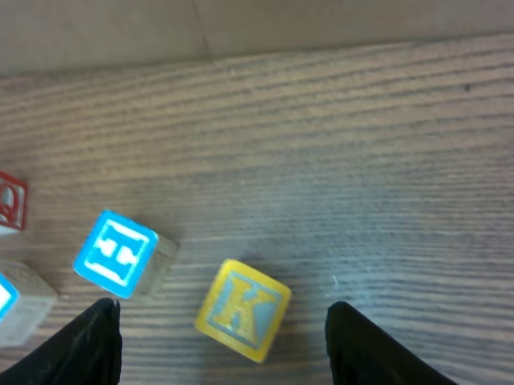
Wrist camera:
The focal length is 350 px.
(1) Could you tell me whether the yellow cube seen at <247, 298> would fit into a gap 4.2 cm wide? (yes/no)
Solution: Yes
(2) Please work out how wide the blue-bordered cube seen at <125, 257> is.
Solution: 3.8 cm
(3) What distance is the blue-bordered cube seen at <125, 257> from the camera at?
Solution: 15.0 cm
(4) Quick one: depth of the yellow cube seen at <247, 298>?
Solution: 13.9 cm
